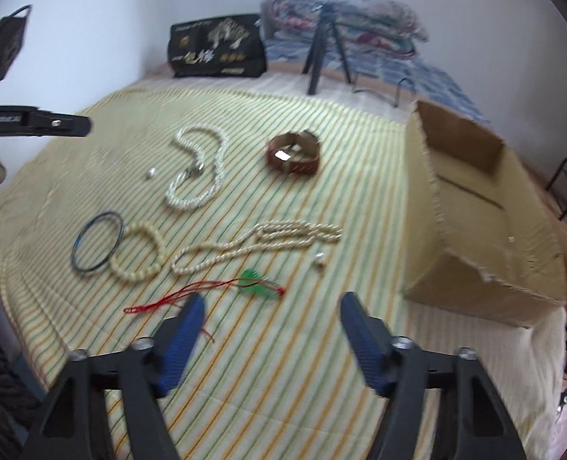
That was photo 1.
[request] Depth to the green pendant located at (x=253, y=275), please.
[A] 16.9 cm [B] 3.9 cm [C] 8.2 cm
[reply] [A] 16.9 cm
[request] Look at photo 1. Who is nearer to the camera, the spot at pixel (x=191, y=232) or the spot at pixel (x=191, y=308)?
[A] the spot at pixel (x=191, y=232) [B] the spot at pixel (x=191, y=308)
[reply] [B] the spot at pixel (x=191, y=308)
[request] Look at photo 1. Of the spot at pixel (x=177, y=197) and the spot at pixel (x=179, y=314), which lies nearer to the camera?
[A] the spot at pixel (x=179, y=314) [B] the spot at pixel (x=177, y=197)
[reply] [A] the spot at pixel (x=179, y=314)
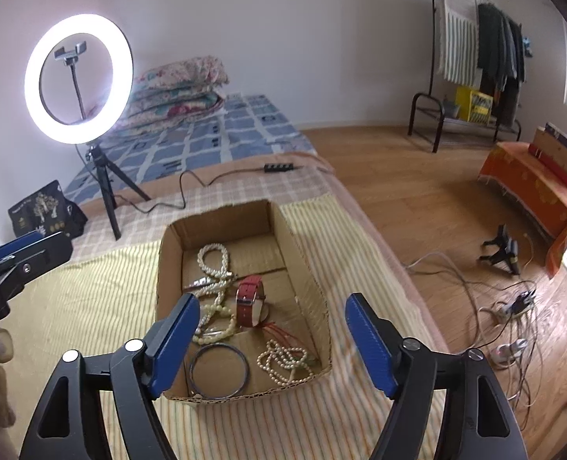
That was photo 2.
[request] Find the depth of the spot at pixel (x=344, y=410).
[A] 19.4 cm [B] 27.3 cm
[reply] [A] 19.4 cm
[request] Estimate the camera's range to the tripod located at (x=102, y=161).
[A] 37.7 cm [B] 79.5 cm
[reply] [A] 37.7 cm
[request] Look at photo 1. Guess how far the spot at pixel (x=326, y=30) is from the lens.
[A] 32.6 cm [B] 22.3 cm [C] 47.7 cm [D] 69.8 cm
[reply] [A] 32.6 cm
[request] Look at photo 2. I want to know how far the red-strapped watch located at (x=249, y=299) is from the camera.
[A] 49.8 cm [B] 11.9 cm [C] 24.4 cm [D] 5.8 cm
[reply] [C] 24.4 cm
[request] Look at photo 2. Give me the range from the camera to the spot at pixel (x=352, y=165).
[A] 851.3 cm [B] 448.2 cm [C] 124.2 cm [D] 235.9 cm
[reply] [C] 124.2 cm
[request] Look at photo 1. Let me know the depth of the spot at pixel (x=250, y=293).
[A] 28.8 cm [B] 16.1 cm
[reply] [B] 16.1 cm
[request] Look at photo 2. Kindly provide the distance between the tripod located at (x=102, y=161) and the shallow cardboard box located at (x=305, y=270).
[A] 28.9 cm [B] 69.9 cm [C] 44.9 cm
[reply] [C] 44.9 cm
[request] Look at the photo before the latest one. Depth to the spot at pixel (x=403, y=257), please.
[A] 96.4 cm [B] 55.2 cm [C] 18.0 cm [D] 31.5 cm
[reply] [C] 18.0 cm
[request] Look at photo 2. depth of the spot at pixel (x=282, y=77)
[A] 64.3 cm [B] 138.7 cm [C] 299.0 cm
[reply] [B] 138.7 cm
